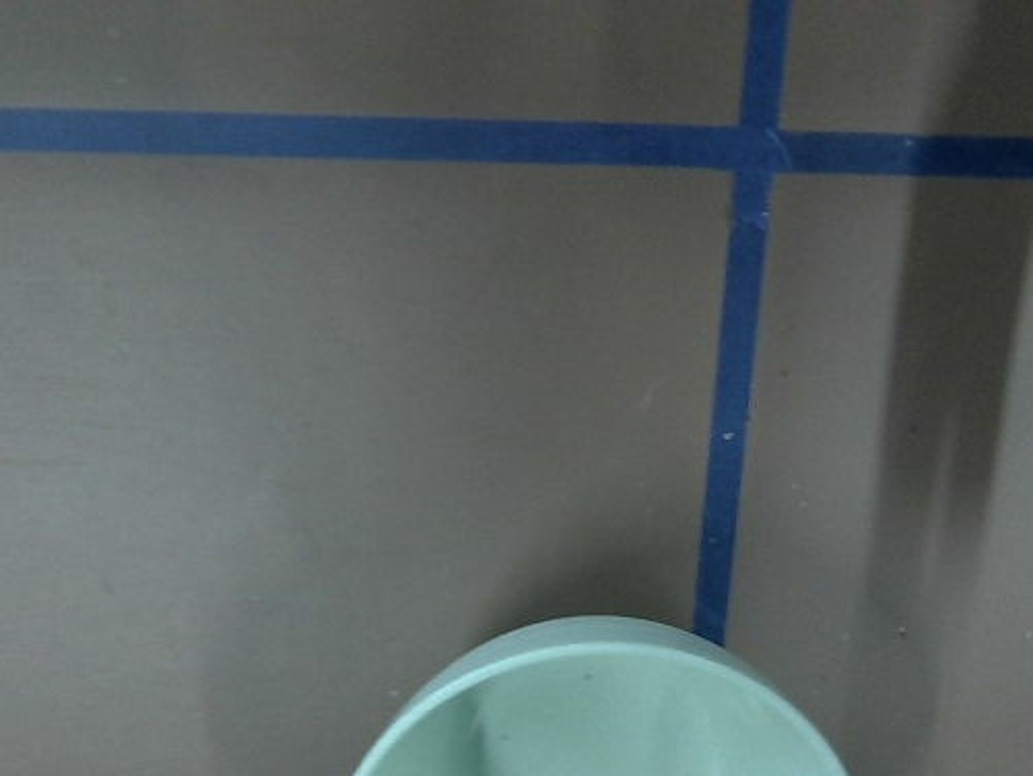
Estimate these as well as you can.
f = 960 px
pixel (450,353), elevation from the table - 0 centimeters
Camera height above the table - 25 centimeters
